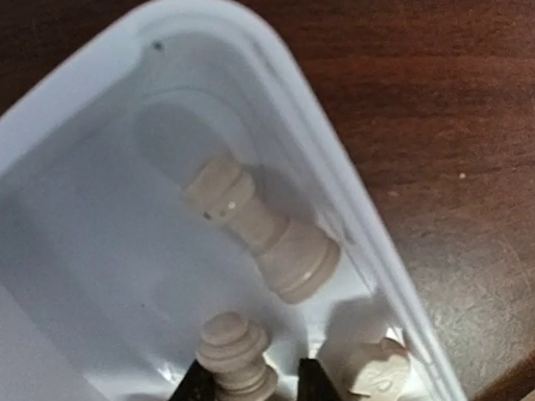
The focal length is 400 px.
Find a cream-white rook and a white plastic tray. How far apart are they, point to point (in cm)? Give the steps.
Cream-white rook: pixel (296, 257), depth ~ 7.6 cm
White plastic tray: pixel (35, 301), depth ~ 8.8 cm
Difference in the image plane ~ 6.5 cm
Depth difference = 8.8 - 7.6 = 1.2 cm
Straight-line distance = sqrt(difference in the image plane**2 + depth difference**2) = sqrt(6.5**2 + 1.2**2) = 6.6 cm
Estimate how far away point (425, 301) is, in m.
0.099
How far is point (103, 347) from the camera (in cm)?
9.2
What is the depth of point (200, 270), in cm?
8.9
